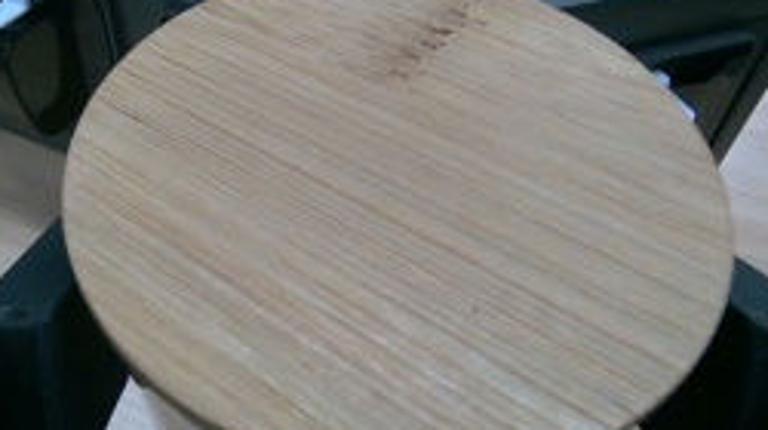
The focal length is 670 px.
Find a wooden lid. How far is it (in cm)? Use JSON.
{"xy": [397, 213], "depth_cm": 6.7}
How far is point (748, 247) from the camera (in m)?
0.298
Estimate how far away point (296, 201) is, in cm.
6.8
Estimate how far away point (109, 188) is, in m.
0.069
